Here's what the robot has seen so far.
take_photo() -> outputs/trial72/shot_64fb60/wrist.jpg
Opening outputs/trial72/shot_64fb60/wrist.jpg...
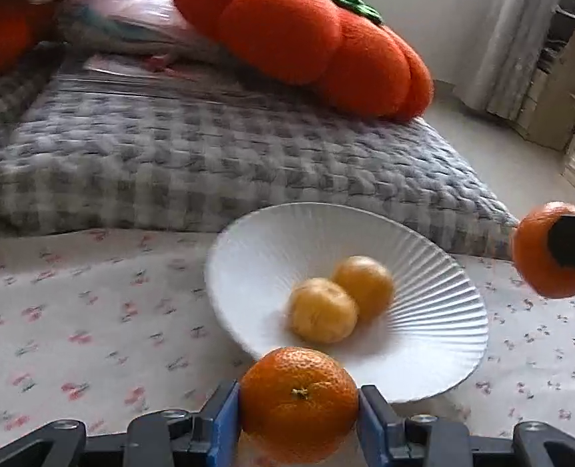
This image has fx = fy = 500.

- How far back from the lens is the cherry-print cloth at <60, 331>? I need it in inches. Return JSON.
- {"value_in": 12.4}
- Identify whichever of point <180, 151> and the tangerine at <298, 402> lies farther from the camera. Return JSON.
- {"value": "point <180, 151>"}
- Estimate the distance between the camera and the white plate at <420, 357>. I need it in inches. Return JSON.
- {"value_in": 13.2}
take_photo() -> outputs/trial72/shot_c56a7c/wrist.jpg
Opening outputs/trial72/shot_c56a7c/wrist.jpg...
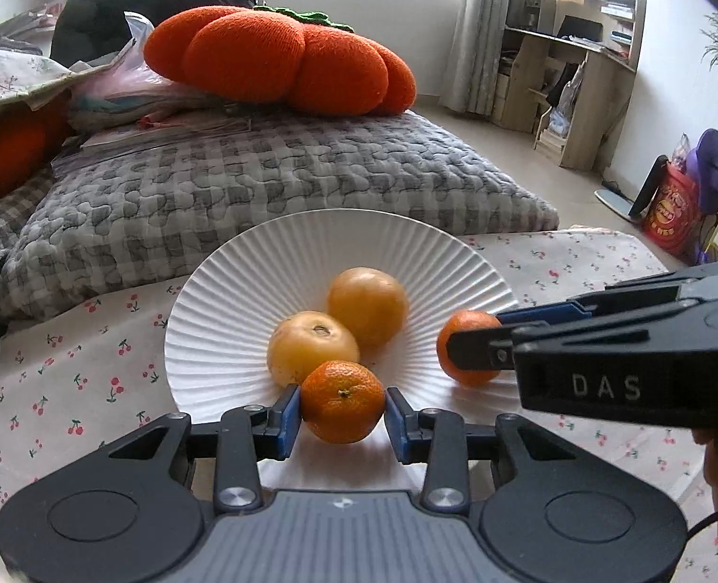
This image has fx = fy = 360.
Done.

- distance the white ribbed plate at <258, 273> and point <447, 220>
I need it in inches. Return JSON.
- {"value_in": 7.3}
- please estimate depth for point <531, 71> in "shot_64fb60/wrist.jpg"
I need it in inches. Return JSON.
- {"value_in": 84.5}
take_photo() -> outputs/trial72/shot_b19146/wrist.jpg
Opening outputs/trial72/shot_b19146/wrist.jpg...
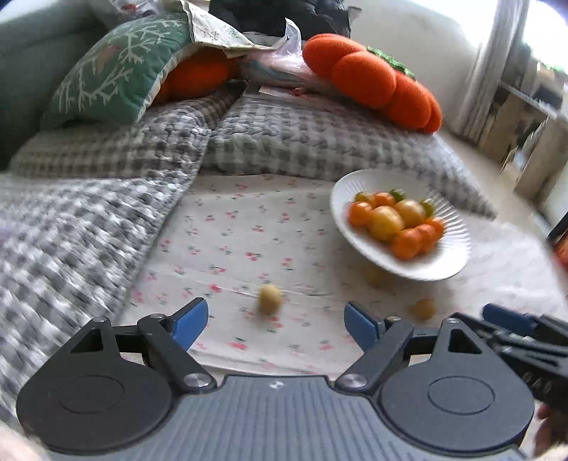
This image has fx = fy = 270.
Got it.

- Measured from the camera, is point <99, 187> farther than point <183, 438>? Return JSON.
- {"value": true}
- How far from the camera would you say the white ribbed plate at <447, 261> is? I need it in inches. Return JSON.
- {"value_in": 11.4}
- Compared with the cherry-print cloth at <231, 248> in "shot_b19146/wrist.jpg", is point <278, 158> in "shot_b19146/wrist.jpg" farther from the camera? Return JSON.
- {"value": true}
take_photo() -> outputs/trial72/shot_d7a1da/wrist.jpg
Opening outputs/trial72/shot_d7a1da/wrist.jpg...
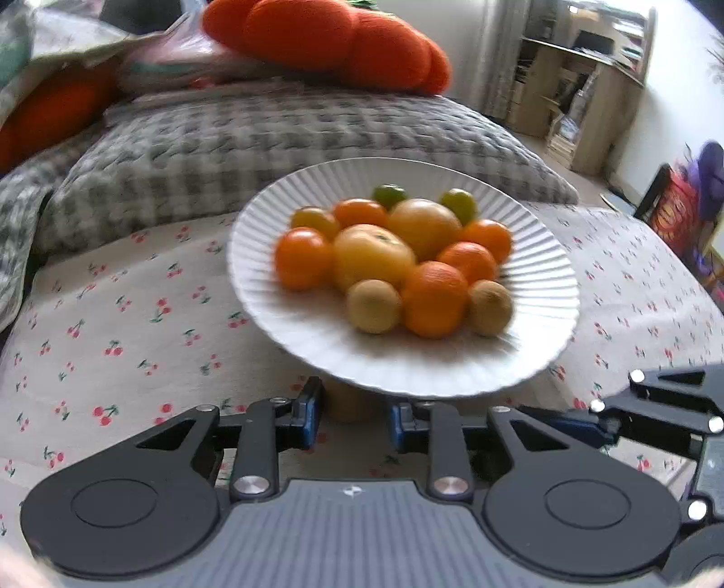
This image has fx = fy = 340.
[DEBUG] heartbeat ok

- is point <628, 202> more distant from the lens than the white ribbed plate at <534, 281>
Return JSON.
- {"value": true}
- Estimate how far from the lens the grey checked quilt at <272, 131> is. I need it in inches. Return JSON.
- {"value_in": 10.1}
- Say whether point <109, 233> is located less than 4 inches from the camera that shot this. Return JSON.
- {"value": false}
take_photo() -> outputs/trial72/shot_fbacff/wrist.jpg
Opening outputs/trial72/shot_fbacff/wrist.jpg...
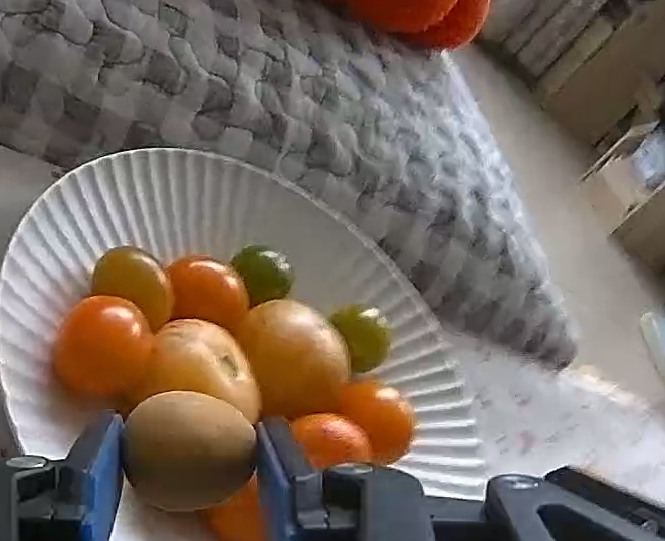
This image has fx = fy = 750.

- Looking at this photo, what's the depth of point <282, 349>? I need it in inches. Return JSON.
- {"value_in": 10.9}
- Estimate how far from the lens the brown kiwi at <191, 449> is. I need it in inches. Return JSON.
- {"value_in": 5.3}
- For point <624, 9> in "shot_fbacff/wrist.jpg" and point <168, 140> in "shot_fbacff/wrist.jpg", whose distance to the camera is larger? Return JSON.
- {"value": "point <624, 9> in \"shot_fbacff/wrist.jpg\""}
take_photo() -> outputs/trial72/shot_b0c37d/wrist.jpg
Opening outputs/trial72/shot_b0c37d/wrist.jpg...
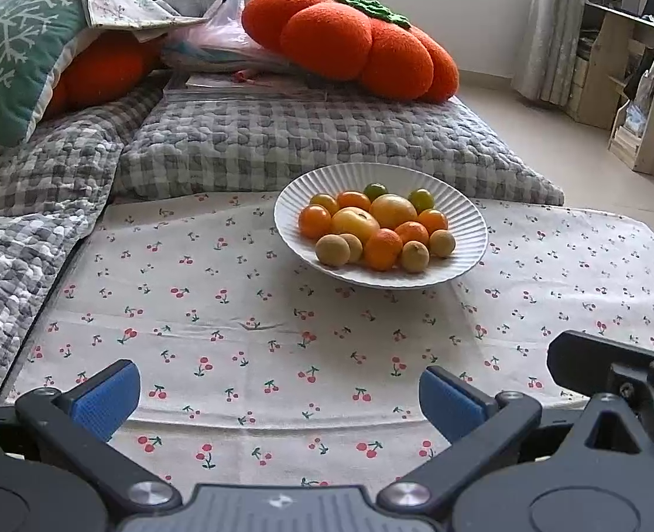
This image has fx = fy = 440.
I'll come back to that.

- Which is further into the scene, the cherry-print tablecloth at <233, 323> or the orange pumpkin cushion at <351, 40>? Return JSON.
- {"value": "orange pumpkin cushion"}
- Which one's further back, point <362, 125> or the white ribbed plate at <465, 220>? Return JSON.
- {"value": "point <362, 125>"}
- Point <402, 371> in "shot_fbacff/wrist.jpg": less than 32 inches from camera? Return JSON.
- {"value": true}
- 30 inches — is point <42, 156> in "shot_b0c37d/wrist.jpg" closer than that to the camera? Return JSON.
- {"value": true}
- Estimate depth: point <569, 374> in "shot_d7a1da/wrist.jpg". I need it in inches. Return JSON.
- {"value_in": 7.1}
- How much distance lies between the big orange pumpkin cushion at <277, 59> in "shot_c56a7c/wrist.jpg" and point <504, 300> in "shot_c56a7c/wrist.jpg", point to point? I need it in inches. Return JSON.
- {"value_in": 11.8}
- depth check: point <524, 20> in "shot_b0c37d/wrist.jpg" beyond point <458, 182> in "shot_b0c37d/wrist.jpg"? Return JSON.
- {"value": true}
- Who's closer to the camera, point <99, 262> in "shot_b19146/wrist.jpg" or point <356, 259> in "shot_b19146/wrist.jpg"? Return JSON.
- {"value": "point <99, 262> in \"shot_b19146/wrist.jpg\""}
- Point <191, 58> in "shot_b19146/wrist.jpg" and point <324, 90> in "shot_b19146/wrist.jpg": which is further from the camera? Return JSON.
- {"value": "point <324, 90> in \"shot_b19146/wrist.jpg\""}
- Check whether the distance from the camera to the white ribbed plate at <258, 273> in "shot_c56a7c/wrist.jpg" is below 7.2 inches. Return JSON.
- {"value": false}
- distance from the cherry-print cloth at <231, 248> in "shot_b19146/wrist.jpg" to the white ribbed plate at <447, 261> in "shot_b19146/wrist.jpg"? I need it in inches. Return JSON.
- {"value_in": 10.9}
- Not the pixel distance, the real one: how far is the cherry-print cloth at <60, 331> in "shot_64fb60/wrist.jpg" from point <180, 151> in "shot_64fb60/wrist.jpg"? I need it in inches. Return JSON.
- {"value_in": 7.5}
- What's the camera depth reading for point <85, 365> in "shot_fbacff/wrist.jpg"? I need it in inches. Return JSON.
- {"value_in": 8.6}
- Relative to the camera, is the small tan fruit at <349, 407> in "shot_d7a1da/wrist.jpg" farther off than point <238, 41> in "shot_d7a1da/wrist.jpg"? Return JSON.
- {"value": false}
